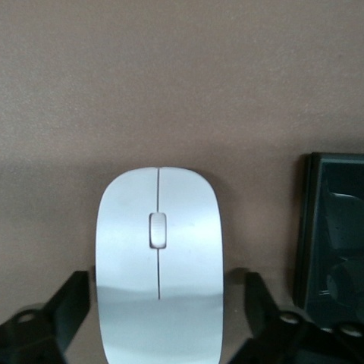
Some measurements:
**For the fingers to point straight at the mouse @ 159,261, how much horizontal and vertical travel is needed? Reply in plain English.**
It needs 0.1 cm to the left and 3.3 cm up.

